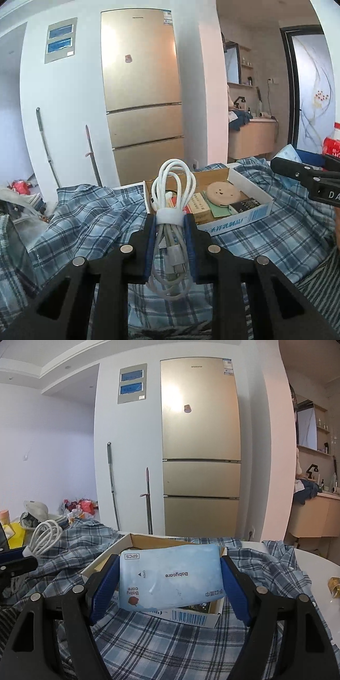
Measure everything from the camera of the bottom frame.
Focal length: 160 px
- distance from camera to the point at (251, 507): 144 cm.
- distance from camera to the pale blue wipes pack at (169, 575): 10 cm.
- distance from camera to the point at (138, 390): 136 cm.
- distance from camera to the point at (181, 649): 15 cm.
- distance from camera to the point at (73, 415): 249 cm.
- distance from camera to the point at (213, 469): 100 cm.
